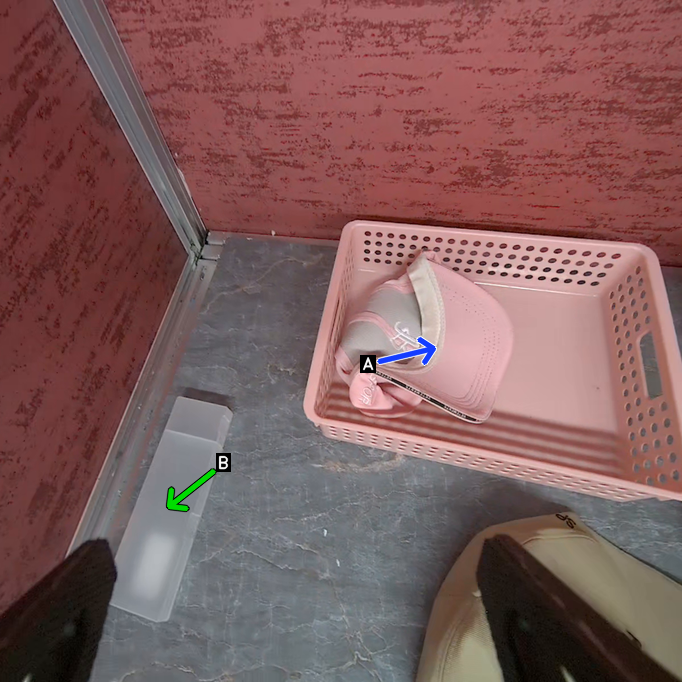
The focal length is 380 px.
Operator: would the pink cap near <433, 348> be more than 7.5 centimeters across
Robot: yes
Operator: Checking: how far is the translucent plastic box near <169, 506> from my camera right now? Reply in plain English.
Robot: The depth of the translucent plastic box near <169, 506> is 41.2 centimeters.
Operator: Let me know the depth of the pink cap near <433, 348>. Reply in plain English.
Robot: From the lens, the pink cap near <433, 348> is about 46.1 centimeters away.
